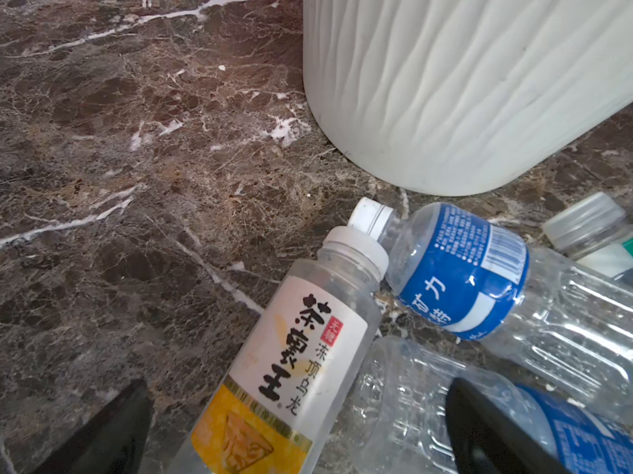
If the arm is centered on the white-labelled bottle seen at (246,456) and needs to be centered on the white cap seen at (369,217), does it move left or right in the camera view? right
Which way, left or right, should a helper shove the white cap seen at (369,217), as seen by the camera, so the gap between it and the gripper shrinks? left
